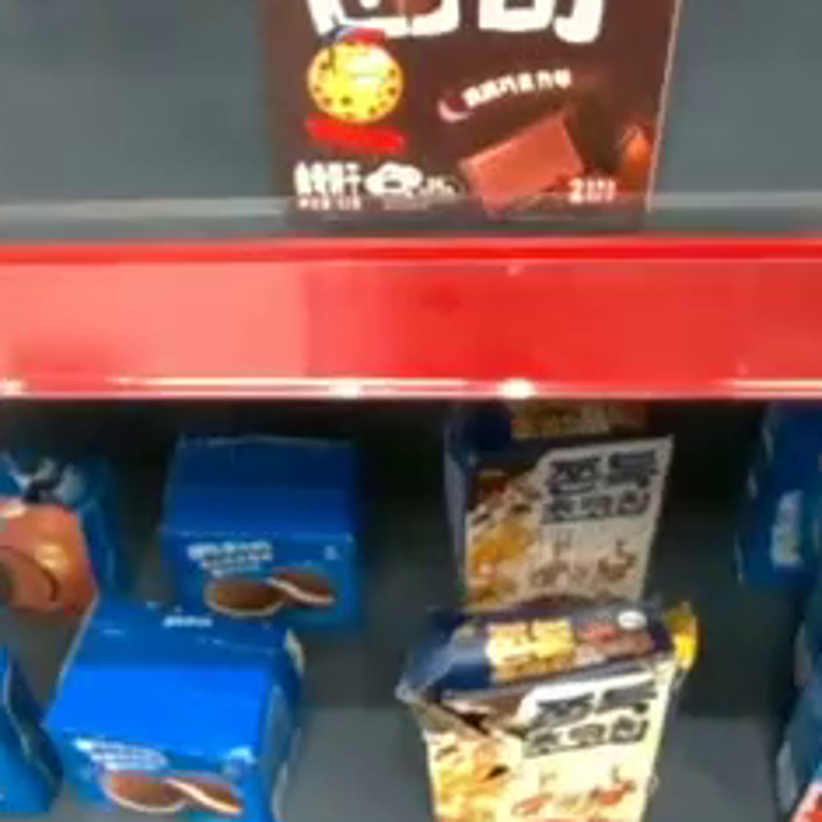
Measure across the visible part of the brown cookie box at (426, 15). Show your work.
Physical span ≈ 8.7 cm
Endpoints: (264, 15), (676, 15)
Span in pixels = 676 - 264 = 412 px
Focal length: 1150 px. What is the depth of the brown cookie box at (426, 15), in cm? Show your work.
Distance from the camera = focal length · physical span / span in pixels = 1150 · 8.7 / 412 = 24.3 cm
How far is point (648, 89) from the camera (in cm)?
25.2
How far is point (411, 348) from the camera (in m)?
0.288
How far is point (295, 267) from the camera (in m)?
0.281
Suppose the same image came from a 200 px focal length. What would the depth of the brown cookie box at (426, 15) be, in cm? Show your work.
Distance from the camera = focal length · physical span / span in pixels = 200 · 8.7 / 412 = 4.2 cm
